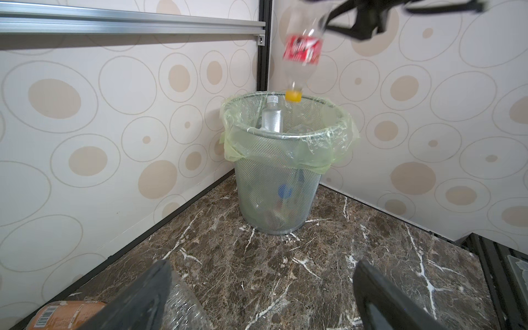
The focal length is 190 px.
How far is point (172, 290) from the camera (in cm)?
37.3
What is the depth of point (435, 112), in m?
0.460
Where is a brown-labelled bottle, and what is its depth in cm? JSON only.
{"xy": [65, 313], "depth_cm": 29.0}
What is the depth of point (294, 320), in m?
0.345
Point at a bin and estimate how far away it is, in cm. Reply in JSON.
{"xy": [280, 183], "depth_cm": 38.7}
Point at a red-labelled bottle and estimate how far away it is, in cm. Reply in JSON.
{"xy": [302, 51], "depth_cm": 32.9}
